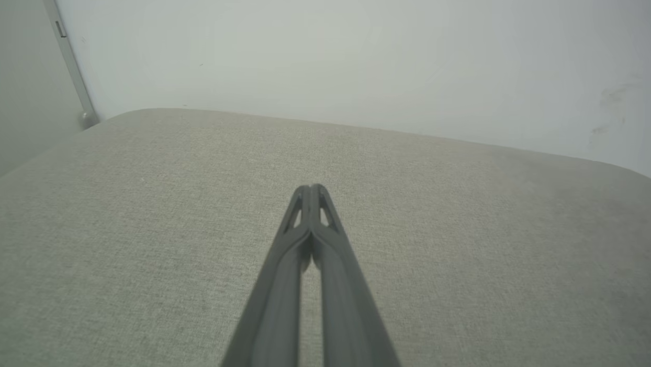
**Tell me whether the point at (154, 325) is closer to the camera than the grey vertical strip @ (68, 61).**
yep

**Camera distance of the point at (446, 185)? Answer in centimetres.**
33.8 cm

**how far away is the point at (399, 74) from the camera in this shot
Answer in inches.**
24.1 in

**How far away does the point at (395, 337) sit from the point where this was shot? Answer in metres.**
0.189 m

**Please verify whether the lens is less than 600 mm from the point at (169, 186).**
yep

